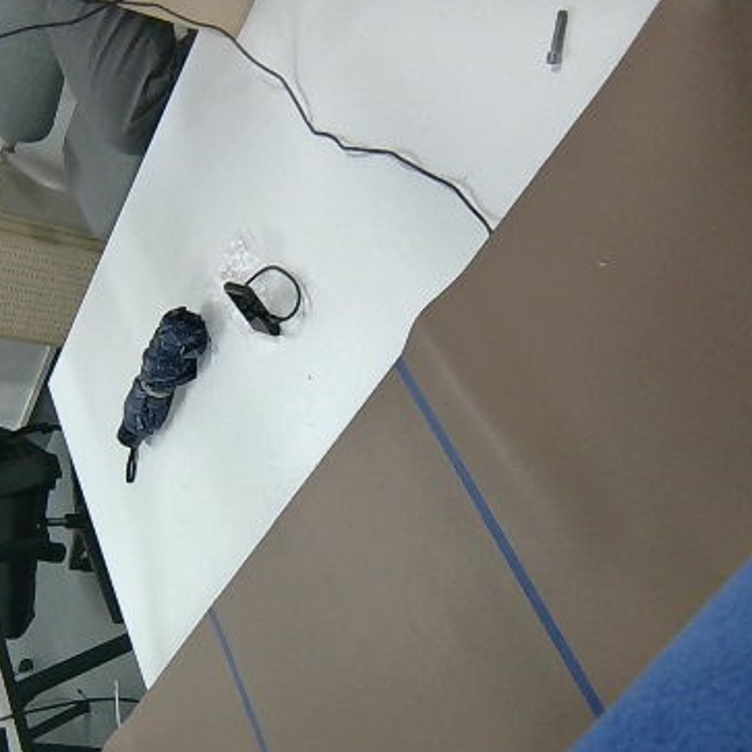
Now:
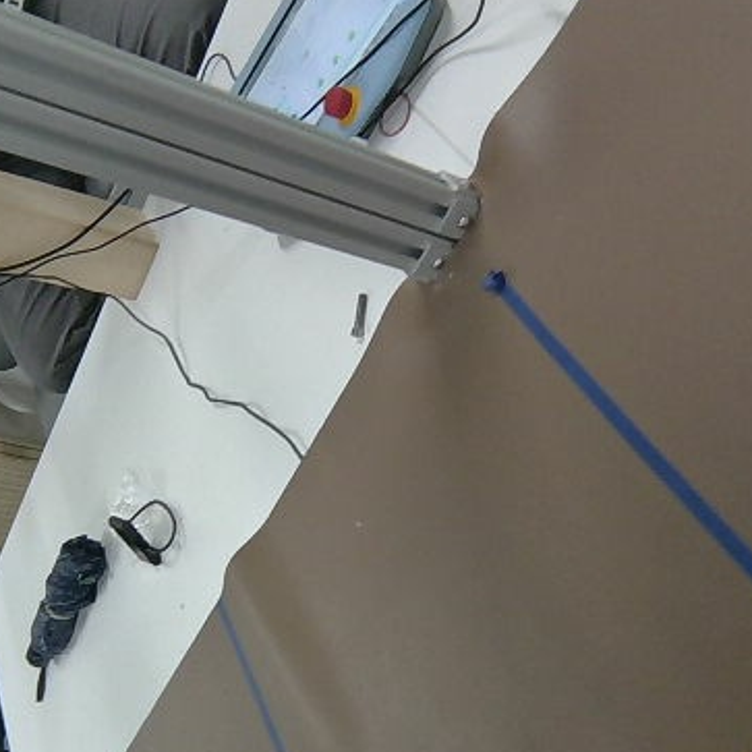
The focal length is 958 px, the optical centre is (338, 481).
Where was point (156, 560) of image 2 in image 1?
[276, 330]
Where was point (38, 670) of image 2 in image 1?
[128, 450]
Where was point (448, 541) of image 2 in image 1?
[738, 276]
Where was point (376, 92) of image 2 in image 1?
out of view
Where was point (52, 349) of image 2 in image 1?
[128, 100]
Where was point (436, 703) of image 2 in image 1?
[711, 455]
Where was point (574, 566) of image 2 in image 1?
out of view
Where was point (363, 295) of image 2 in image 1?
[563, 12]
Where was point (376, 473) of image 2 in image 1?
[631, 204]
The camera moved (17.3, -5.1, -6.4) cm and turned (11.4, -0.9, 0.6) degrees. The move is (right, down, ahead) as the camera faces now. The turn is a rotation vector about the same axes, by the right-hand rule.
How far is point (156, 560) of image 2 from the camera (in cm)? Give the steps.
In image 1: (276, 330)
Lens distortion: small
Corrected for the turn = (276, 330) rotated by (-11.4, 0.9, -0.6) degrees = (291, 522)
Shift in x = 291 − 156 = 135 px
Pixels from centre = 291 − 338 = -47 px
Depth = (focal length × move right − pixels from centre × move ahead) ÷ shift = (958 × 17.3 − (-47) × (-6.4)) ÷ 135 = (16573.4 − 300.8) ÷ 135 = 16272.6 ÷ 135 = 120.5 cm
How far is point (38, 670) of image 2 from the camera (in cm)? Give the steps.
In image 1: (128, 450)
Lens distortion: small
Corrected for the turn = (128, 450) rotated by (-11.4, 0.9, -0.6) degrees = (142, 644)
Shift in x = 142 − 38 = 104 px
Pixels from centre = 142 − 338 = -196 px
Depth = (focal length × move right − pixels from centre × move ahead) ÷ shift = (958 × 17.3 − (-196) × (-6.4)) ÷ 104 = (16573.4 − 1254.4) ÷ 104 = 15319 ÷ 104 = 147.3 cm
